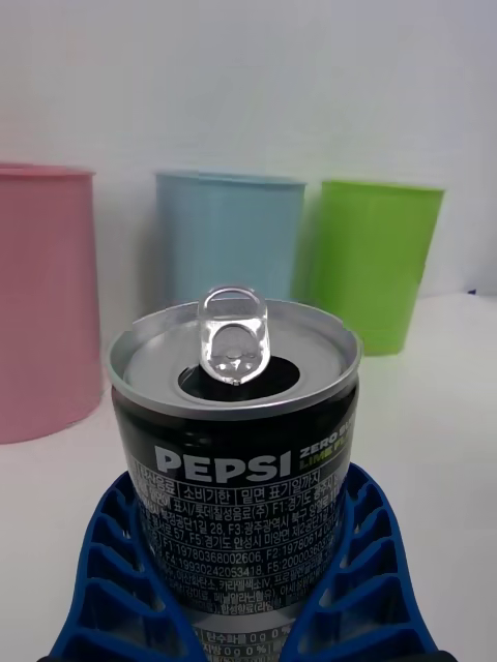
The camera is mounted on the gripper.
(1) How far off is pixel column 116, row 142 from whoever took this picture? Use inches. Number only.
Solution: 17.6
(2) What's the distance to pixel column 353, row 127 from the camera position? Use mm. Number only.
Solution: 589
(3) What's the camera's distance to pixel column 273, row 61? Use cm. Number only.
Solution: 49.8
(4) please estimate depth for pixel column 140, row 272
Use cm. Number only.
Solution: 51.8
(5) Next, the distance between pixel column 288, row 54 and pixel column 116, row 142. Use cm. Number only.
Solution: 24.5
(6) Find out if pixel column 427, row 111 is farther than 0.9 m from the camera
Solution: No
